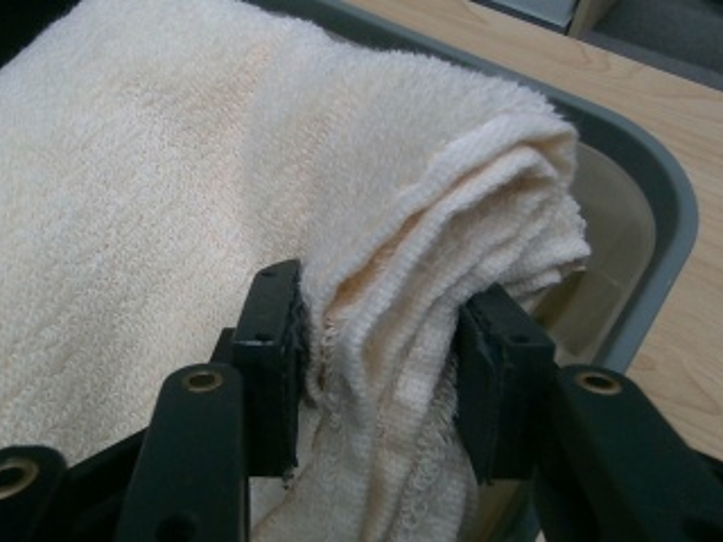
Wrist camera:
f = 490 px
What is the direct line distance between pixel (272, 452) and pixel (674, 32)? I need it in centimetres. Roughly 158.7 centimeters.
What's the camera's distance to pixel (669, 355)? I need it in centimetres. Its depth is about 20.3 centimeters.
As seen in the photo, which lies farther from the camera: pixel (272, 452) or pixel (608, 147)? Pixel (608, 147) is the farther one.
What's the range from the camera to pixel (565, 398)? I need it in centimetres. The camera is 6.7 centimeters from pixel (565, 398).
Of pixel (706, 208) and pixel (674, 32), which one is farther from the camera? Pixel (674, 32), it's more distant.
